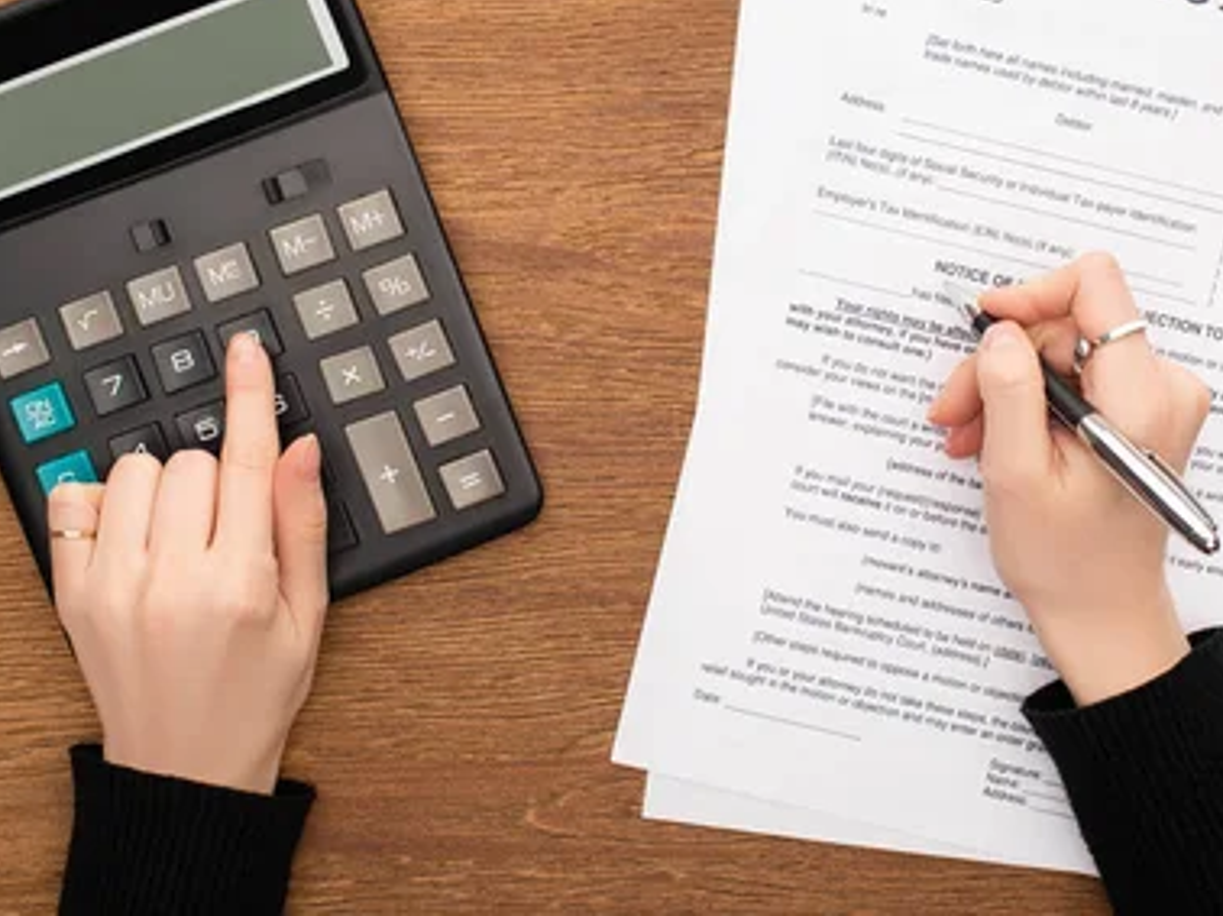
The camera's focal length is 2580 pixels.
Please report the distance between the lens and the pen at (1111, 445).
747 millimetres.
Give me the depth of the calculator display screen.
774 millimetres.
Find the depth of the bankruptcy form at (1014, 173).
795 millimetres.
